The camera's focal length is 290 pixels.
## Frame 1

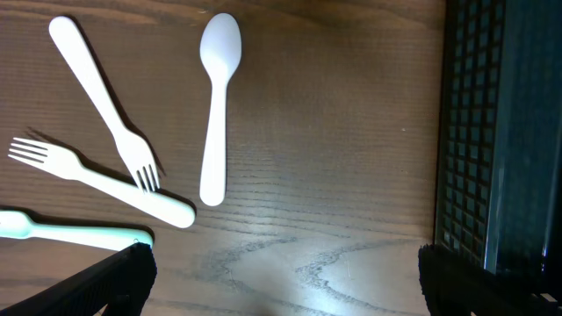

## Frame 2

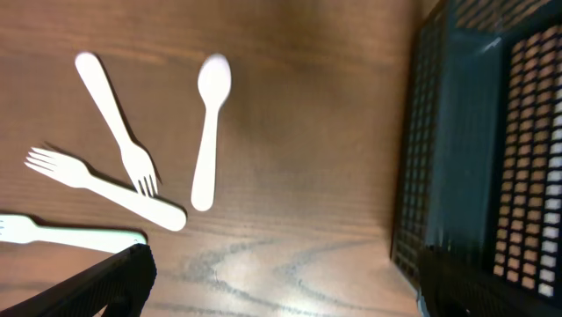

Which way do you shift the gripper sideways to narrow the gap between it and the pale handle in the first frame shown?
Left.
